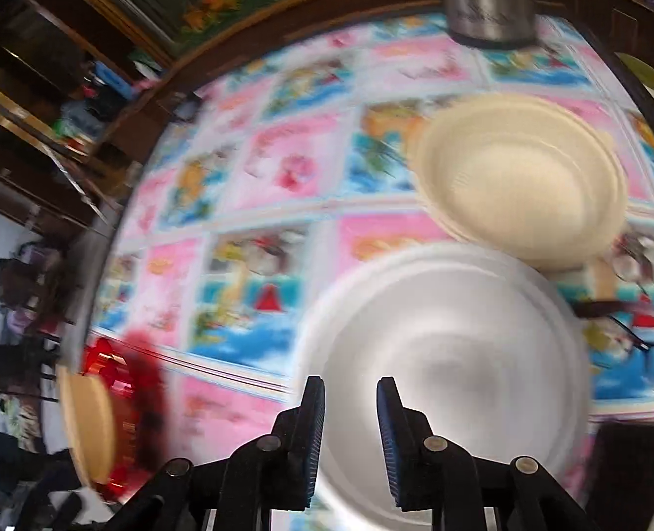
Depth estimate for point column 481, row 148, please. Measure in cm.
The depth is 21 centimetres.
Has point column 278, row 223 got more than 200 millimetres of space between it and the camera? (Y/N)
Y.
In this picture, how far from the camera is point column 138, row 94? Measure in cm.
Estimated at 116 centimetres.
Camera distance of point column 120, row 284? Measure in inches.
Around 16 inches.
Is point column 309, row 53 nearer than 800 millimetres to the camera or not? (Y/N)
Y.
